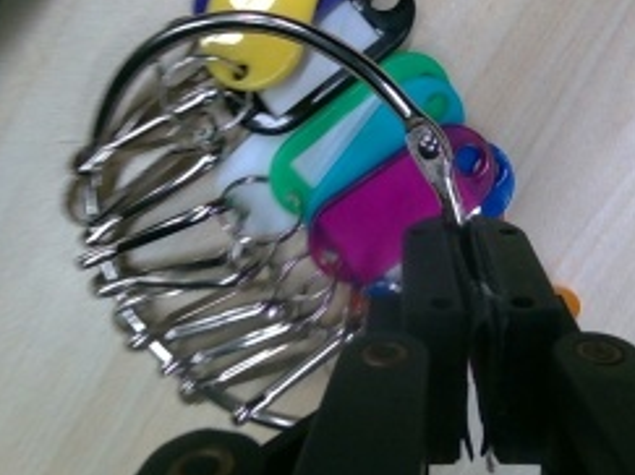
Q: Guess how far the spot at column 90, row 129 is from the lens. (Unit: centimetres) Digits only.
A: 13.4
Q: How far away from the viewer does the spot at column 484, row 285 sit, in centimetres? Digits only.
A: 8.6
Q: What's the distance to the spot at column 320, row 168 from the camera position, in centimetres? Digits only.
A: 12.8
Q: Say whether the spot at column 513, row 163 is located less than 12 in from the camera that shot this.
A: yes
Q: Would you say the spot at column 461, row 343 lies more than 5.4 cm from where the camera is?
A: yes
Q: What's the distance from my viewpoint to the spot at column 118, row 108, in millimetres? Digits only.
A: 133
